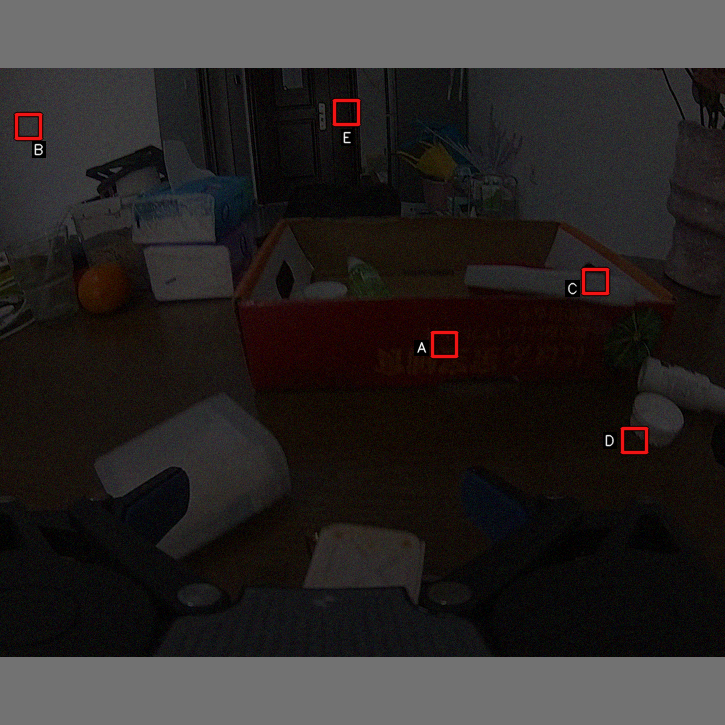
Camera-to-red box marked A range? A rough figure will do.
28 cm

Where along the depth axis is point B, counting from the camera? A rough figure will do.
198 cm

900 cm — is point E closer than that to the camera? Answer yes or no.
yes

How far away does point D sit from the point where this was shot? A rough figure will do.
24 cm

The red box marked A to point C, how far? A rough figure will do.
11 cm

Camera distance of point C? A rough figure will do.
23 cm

